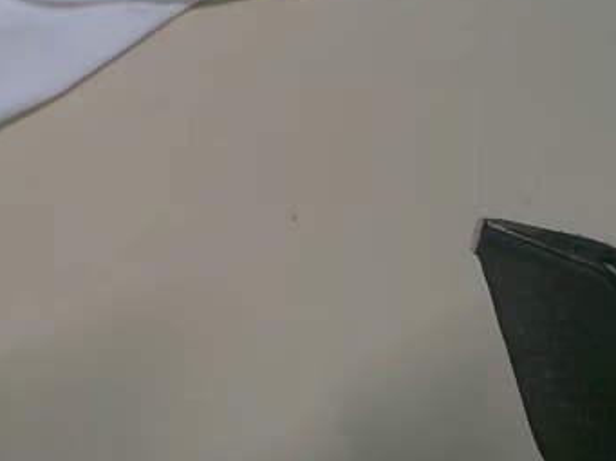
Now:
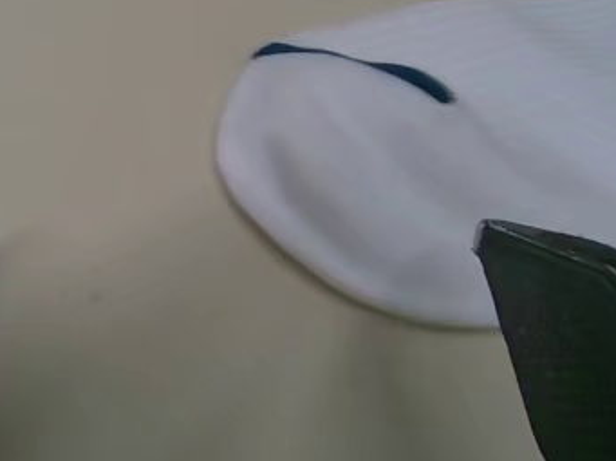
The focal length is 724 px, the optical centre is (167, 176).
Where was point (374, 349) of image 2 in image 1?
hidden
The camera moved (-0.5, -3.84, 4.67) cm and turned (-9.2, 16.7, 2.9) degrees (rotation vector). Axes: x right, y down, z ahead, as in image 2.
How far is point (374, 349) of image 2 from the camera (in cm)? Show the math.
Match in image 1: hidden, so can't triangulate
Depth by eye ≈ 12.1 cm
